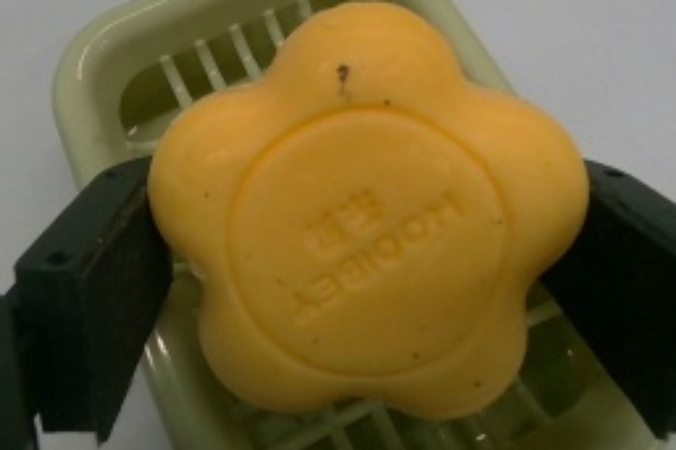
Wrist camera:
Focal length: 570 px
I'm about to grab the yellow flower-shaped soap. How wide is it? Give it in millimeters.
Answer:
52 mm
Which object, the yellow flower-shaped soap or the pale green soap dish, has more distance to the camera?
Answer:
the pale green soap dish
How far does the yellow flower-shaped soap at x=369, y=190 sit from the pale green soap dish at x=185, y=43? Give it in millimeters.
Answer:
77 mm
